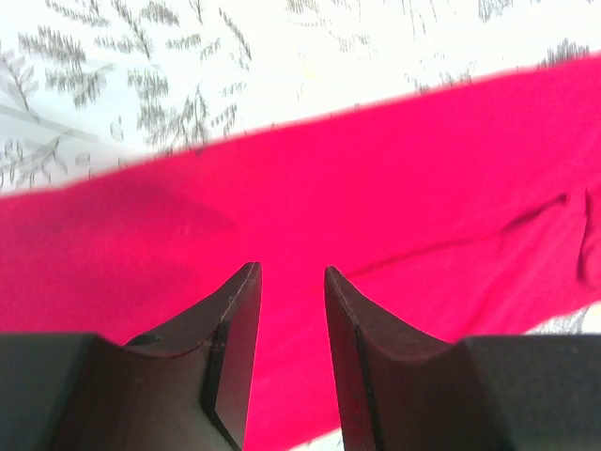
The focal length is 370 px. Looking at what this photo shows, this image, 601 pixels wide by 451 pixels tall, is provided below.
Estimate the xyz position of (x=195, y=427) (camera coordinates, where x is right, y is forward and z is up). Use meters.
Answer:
(-0.017, 0.062, -0.034)

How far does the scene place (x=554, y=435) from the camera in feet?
0.09

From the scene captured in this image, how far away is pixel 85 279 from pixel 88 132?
0.07 meters

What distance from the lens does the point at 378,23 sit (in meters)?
0.21

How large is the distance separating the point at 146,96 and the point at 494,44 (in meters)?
0.22

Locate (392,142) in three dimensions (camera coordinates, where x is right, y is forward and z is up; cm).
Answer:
(6.1, 22.7, 5.3)

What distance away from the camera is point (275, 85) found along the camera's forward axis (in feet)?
0.65

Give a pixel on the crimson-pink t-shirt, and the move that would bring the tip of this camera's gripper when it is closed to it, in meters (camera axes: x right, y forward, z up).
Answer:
(376, 207), offset (0.054, 0.083, 0.032)

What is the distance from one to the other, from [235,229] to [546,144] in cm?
23.4

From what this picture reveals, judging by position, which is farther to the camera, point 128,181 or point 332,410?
point 332,410

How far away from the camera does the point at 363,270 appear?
9.49 inches

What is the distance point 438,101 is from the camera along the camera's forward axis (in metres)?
0.23

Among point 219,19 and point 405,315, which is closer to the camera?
point 219,19

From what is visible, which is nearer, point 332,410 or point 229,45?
point 229,45

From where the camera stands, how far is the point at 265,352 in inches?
9.24

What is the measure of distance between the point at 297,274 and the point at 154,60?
0.14m

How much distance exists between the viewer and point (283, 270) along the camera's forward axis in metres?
0.22

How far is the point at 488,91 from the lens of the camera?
240 millimetres
